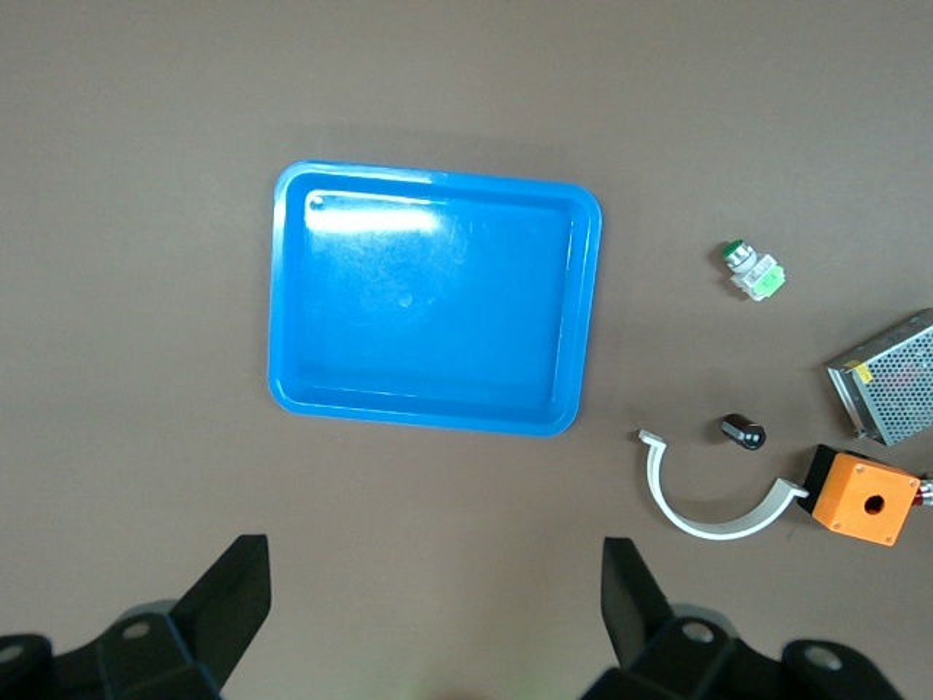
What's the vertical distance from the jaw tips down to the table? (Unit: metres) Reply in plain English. I'd estimate 0.462 m.
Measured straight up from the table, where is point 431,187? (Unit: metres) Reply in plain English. It's 0.017 m up.
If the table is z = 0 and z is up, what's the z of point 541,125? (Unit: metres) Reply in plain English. It's 0.000 m up.
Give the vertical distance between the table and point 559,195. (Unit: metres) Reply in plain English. Its height is 0.025 m.
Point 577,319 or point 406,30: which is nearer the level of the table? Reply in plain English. Point 406,30 is lower.
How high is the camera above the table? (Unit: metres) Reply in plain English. The camera is at 0.614 m.
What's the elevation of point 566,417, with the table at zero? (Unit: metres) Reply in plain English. It's 0.029 m up.
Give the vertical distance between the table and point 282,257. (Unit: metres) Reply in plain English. It's 0.024 m up.
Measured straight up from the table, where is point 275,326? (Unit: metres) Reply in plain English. Its height is 0.027 m.
